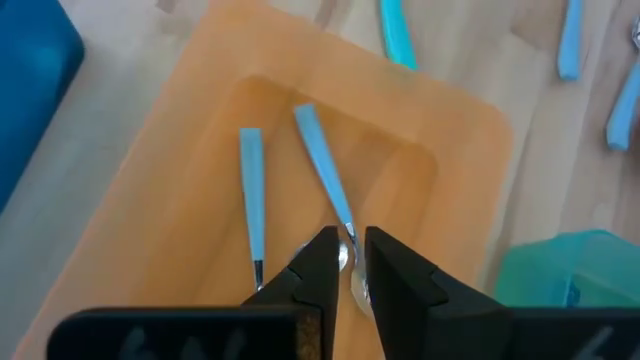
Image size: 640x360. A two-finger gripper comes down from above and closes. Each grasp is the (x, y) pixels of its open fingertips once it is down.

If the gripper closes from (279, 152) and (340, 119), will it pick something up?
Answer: Yes

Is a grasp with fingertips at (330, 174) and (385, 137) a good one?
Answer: No

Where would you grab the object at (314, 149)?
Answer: [[301, 180], [347, 165]]

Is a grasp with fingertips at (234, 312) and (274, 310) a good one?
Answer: No

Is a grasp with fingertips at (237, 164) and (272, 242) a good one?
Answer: No

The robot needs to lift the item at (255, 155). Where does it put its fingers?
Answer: [[228, 205], [282, 200]]

